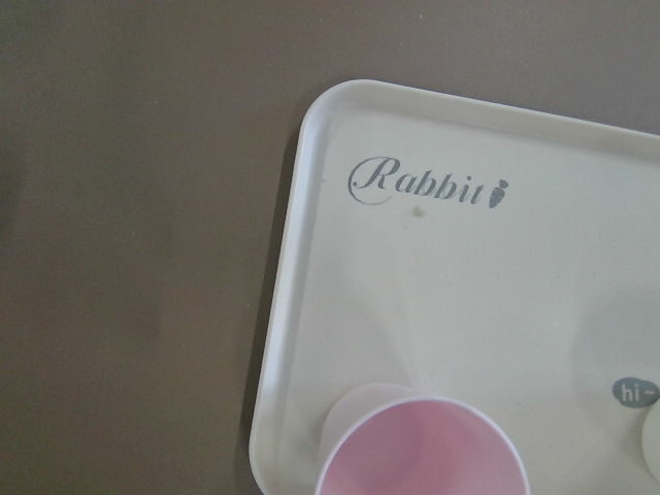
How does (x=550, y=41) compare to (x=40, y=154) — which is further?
(x=550, y=41)

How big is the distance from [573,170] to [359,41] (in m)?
0.140

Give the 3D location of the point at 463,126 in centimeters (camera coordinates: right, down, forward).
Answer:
(7.3, -6.8, 26.5)

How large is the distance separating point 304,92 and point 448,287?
0.427ft

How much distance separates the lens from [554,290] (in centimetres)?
26.2

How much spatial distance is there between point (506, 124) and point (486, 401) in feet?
0.495

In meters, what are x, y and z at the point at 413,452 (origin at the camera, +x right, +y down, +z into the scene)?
(0.042, 0.104, 0.246)

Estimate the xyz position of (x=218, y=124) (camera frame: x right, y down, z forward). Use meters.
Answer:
(-0.059, -0.066, 0.253)

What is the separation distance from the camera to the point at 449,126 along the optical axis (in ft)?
0.866

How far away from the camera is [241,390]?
0.795 ft

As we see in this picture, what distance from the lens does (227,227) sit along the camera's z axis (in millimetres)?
249

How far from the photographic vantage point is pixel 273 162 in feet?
0.834

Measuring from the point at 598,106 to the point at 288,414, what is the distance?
24.4cm

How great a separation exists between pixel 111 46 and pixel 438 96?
0.572ft

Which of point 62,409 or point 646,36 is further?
point 646,36

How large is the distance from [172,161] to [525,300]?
201 mm

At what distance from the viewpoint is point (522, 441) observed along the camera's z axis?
25.3 centimetres

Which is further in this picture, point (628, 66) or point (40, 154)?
point (628, 66)

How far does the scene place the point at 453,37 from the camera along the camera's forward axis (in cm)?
27.0

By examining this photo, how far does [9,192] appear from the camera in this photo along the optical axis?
24.0 centimetres

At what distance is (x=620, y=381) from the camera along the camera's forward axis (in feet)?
0.856
